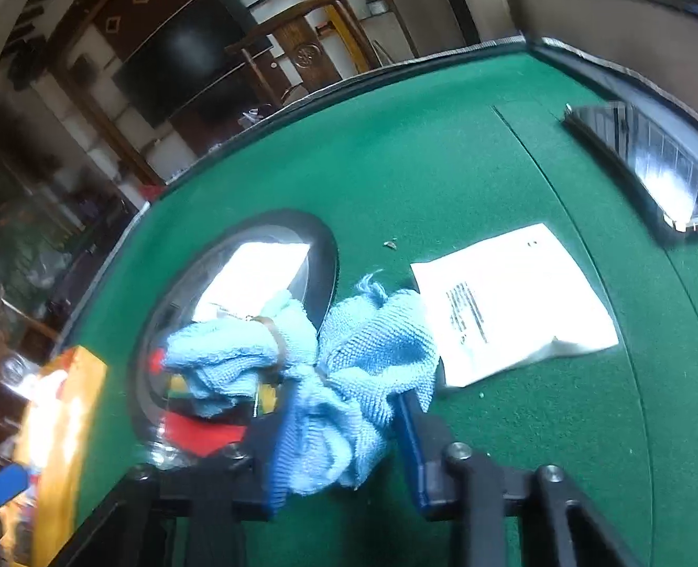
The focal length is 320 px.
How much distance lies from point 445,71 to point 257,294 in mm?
418

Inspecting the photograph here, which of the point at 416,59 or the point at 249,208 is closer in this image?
the point at 249,208

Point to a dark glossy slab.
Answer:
(655,174)

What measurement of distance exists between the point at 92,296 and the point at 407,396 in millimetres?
638

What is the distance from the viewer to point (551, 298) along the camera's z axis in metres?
0.127

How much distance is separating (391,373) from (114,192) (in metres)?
3.624

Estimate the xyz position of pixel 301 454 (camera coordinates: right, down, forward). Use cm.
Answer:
(-1.7, 6.0, 10.2)

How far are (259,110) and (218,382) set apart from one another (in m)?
2.537

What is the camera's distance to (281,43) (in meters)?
0.860

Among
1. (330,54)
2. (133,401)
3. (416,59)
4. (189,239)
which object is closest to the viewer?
(133,401)

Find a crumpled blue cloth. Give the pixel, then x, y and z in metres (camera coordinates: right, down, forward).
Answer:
[340,373], at (-0.003, 0.032, 0.111)

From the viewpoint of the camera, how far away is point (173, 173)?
262.6 cm

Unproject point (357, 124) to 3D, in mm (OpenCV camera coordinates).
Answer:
(11, -195, 362)

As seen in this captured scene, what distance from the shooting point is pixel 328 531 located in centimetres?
10.6

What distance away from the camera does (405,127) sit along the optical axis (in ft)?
0.993

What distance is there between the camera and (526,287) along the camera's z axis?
0.447 ft

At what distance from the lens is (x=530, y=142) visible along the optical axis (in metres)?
0.207

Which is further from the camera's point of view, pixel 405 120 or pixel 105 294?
pixel 105 294

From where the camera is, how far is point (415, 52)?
5.532ft
